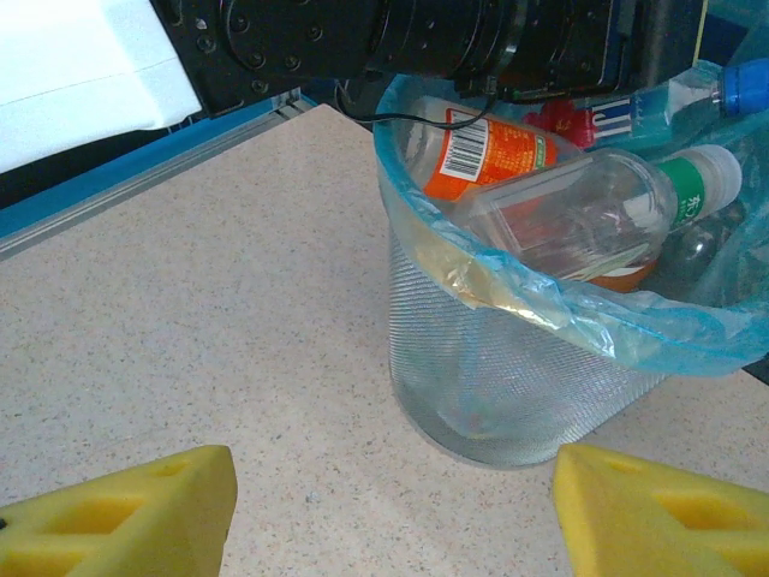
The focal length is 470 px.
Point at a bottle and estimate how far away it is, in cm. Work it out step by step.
Location: (594, 215)
Endpoints: (585, 155), (616, 270)
Size in pixels = √((616 − 585)² + (270 − 155)²) = 119 px
True size ≈ 6.6 cm
Depth = focal length × true size ÷ size in pixels = 470 × 6.6 ÷ 119 = 26.1 cm
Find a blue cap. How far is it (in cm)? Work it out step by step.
Location: (746, 81)
Endpoints: (745, 63), (745, 113)
Size in pixels = 113 − 63 = 50 px
True size ≈ 3.0 cm
Depth = focal length × true size ÷ size in pixels = 470 × 3.0 ÷ 50 = 28.2 cm
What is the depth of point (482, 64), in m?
0.226
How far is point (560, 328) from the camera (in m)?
0.193
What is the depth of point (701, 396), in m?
0.490
